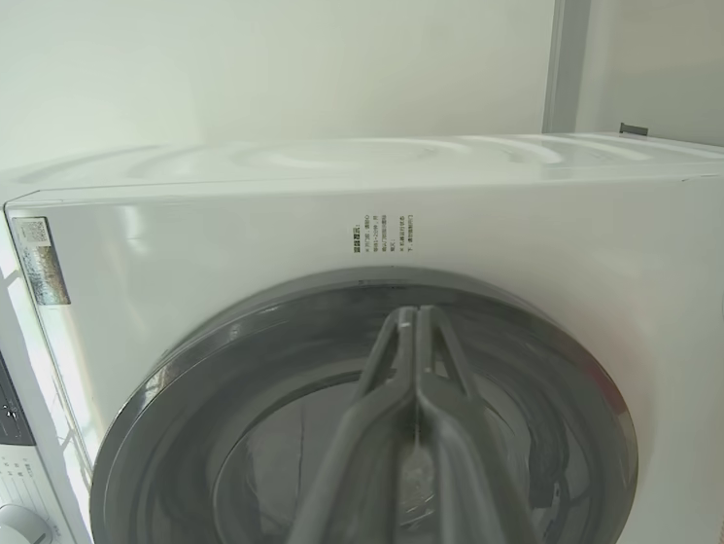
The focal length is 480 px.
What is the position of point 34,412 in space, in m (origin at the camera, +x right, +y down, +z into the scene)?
(-0.297, 0.129, 0.471)

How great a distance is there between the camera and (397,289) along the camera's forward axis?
37.0cm

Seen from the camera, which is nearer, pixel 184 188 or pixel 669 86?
pixel 184 188

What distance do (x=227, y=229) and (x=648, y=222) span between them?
1.143 ft

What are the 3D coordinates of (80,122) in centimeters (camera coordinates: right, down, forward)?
(-49.2, -26.2, 94.2)

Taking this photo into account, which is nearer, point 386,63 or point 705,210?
point 705,210

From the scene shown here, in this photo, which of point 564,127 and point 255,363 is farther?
point 564,127

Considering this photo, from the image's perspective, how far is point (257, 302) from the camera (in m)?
0.389

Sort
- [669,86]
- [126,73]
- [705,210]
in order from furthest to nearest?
[126,73] → [669,86] → [705,210]

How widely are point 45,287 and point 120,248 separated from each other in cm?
7.0

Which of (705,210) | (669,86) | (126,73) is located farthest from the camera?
(126,73)

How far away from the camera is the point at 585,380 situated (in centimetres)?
40.0

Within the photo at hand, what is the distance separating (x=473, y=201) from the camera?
15.02 inches

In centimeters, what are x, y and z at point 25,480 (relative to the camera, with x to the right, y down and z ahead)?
(-33.3, 20.8, 50.6)

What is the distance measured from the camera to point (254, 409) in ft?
1.381

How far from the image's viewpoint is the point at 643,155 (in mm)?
503

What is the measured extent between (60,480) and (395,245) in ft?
1.333

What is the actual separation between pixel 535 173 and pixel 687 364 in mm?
247

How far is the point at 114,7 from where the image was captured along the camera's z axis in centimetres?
88.1

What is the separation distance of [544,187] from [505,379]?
0.168m

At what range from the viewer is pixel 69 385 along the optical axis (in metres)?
0.431

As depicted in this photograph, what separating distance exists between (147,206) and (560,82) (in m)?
0.874

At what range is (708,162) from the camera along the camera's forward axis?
44.4cm
